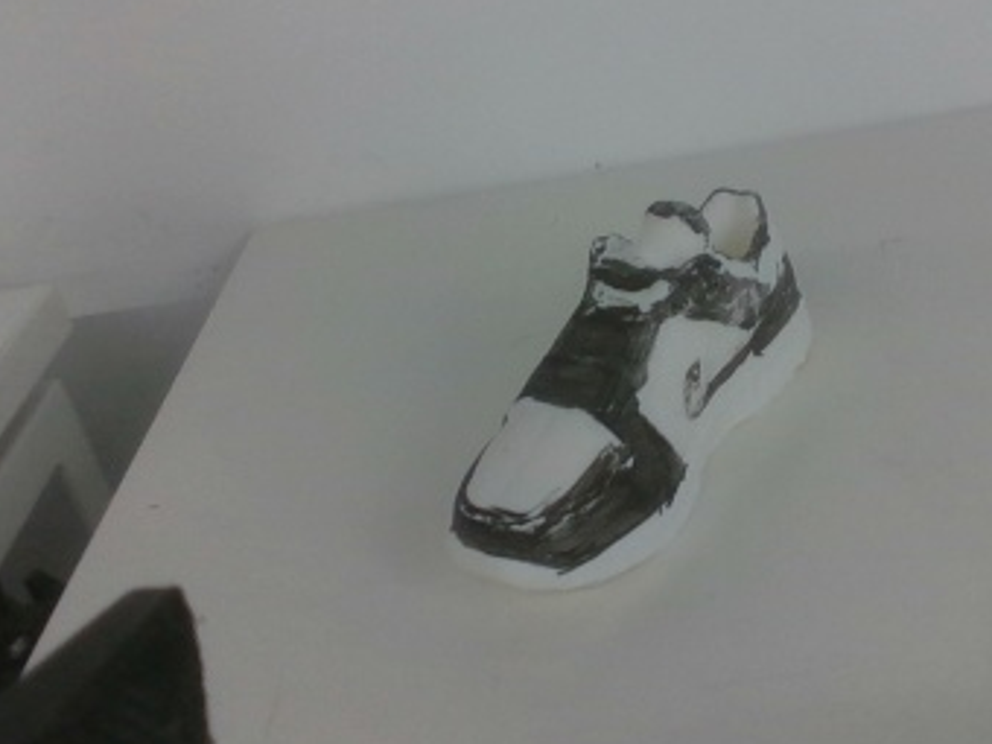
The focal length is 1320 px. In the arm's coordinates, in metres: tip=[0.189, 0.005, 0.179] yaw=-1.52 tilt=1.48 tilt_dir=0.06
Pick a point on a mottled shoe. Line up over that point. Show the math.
Mottled shoe: at (634, 386)
Spot straight below the gripper: below the image
Gap right in the image: about -0.002 m
Gap up in the image: about 0.237 m
Image right, in the arm's axes = (cos(yaw), sin(yaw)) = (cos(-1.52), sin(-1.52)) = (0.051, -0.999)
Image up, in the arm's axes = (-sin(yaw), cos(yaw)) = (0.999, 0.051)
Move = gap right * image right + gap up * image up = -0.002 * (0.051, -0.999) + 0.237 * (0.999, 0.051) = (0.237, 0.014) m
New position = tip + move = (0.189, 0.005) + (0.237, 0.014) = (0.426, 0.019) m
Length of the move = sqrt(0.237^2 + 0.014^2) = 0.237 m
Lined up before moving (within 0.02 m)? 0.237 >= 0.02, so no
